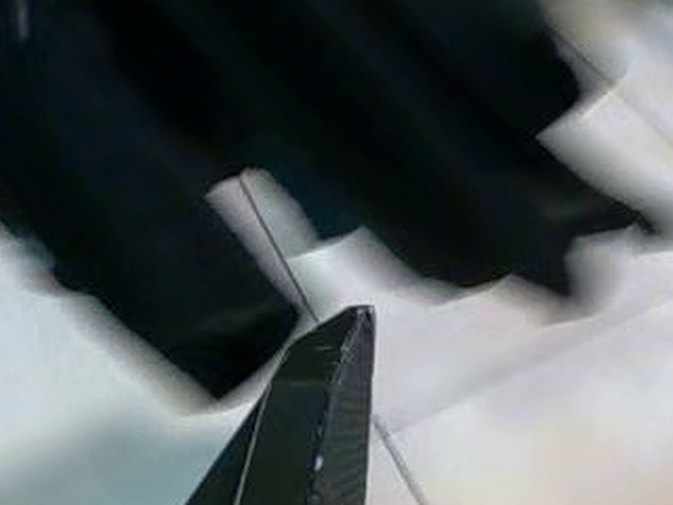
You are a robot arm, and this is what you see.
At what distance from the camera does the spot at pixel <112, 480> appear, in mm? 848
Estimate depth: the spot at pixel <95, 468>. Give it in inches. 34
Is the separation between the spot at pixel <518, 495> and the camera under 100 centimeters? yes
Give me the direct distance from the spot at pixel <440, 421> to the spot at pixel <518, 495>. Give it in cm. 10
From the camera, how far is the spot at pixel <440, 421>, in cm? 85
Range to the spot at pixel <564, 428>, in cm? 84
